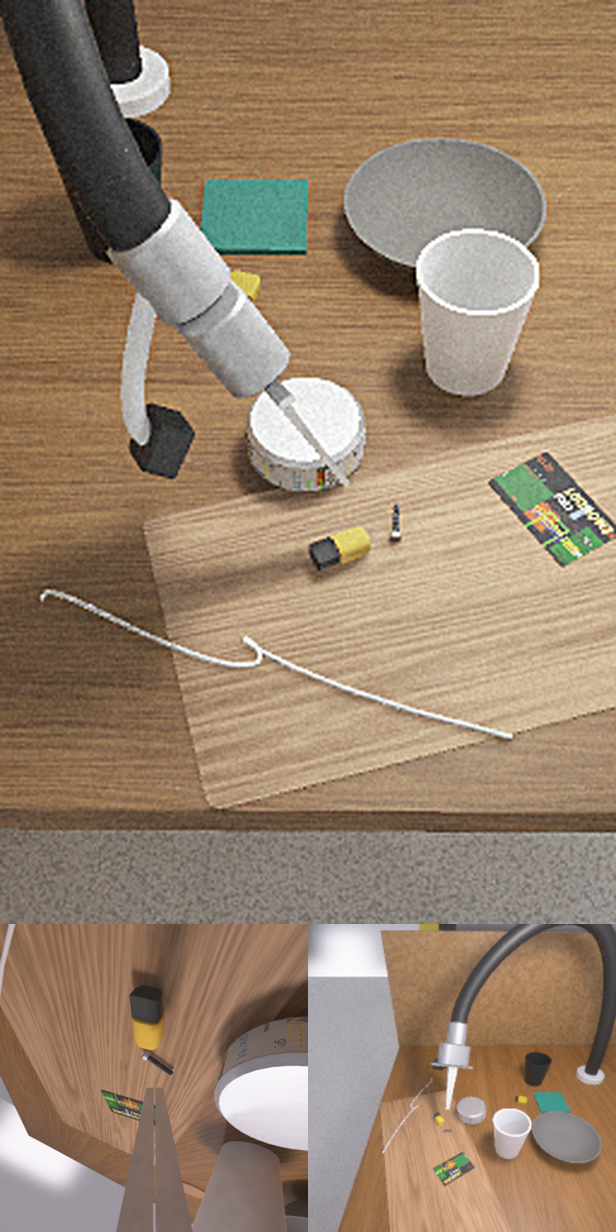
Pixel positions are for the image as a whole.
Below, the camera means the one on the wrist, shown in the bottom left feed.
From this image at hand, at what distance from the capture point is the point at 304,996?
103mm

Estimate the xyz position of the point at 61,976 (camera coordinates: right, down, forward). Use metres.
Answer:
(-0.066, -0.072, 0.152)

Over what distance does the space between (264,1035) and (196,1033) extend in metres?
0.04

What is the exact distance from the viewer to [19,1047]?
10.59 inches

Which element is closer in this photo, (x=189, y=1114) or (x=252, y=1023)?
(x=252, y=1023)

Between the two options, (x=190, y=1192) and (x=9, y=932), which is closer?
(x=9, y=932)

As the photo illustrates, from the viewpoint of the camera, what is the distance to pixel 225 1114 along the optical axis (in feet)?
0.46

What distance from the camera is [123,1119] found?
1.030 ft

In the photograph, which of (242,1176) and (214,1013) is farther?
(242,1176)

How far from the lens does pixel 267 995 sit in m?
0.11

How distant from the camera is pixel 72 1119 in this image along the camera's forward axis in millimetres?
422

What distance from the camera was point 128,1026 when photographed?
16.3cm

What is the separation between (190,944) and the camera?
0.342ft

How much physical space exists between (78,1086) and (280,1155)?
0.825 ft

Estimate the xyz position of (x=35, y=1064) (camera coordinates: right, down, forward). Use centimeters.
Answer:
(-16.1, -1.8, 28.8)

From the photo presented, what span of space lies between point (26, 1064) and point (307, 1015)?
326 millimetres

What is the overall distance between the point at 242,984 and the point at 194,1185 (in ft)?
1.41
